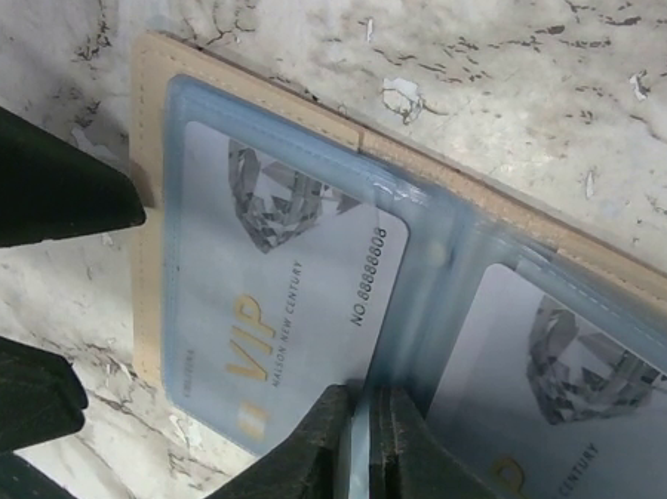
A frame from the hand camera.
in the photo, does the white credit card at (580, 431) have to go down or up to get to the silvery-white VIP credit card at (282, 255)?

up

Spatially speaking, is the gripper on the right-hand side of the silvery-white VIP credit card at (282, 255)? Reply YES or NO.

YES.

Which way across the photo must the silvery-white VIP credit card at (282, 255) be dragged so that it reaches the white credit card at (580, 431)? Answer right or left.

right

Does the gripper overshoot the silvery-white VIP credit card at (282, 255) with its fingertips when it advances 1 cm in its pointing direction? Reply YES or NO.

NO.

